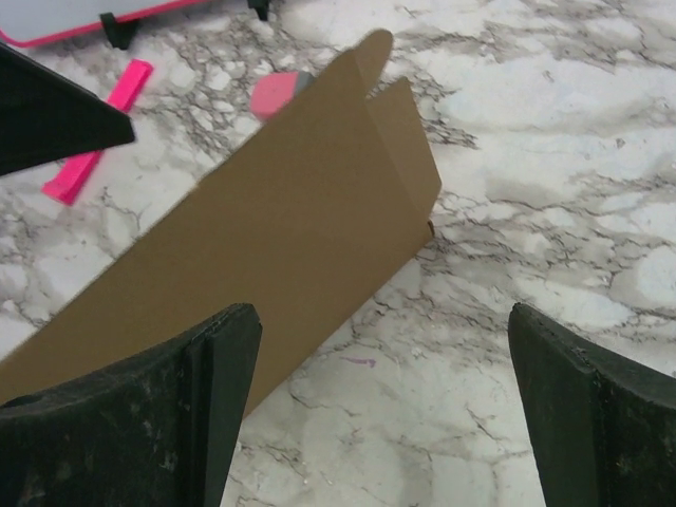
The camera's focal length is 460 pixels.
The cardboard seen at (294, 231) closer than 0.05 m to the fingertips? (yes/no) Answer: No
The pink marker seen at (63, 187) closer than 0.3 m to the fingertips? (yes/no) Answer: No
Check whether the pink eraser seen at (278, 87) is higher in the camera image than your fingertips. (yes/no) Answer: Yes
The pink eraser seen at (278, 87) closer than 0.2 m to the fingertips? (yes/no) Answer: No
